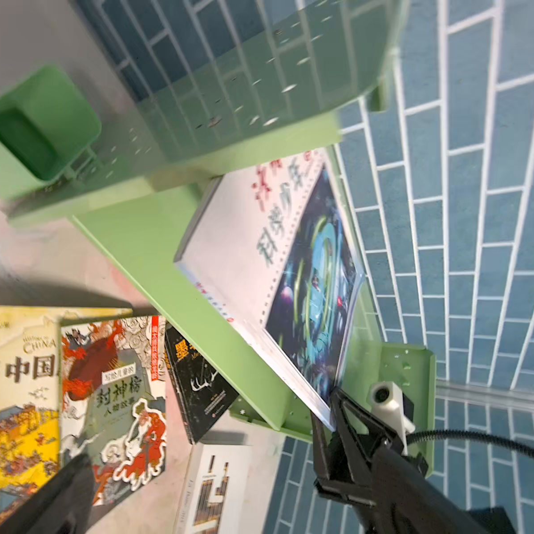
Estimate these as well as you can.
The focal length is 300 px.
Give the depth of the green cup near 33,125 relative to the camera. Measure in inches. Reply in plain English.
The camera is 12.7 in from the green cup near 33,125.
Is the green cup near 33,125 right of the gripper or left of it? Reply in plain English.
I'm going with left.
